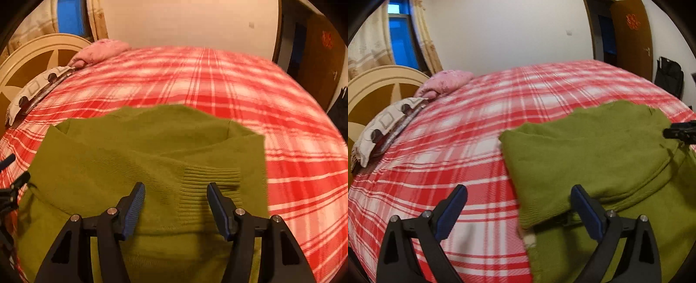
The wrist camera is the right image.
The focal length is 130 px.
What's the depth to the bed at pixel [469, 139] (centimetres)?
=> It's 28.1 centimetres away.
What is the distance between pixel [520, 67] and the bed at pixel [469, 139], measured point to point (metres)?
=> Estimated: 1.026 metres.
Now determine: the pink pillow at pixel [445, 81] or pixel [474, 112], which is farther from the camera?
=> My answer is the pink pillow at pixel [445, 81].
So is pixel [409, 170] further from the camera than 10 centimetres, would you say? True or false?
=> True.
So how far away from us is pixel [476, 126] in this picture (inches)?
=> The camera is 12.5 inches from pixel [476, 126].
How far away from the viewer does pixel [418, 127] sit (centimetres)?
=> Roughly 43.8 centimetres.
